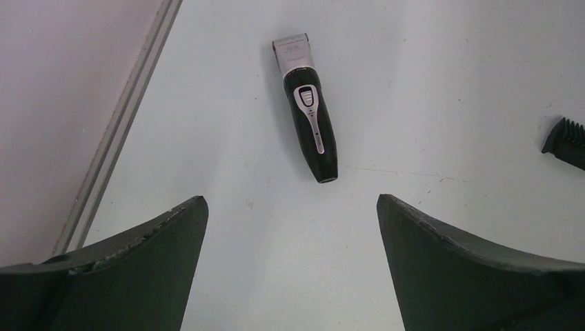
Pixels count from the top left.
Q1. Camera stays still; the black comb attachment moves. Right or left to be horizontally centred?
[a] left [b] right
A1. a

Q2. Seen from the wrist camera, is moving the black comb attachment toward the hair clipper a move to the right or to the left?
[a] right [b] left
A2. b

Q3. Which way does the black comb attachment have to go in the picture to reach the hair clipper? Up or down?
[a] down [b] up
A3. b

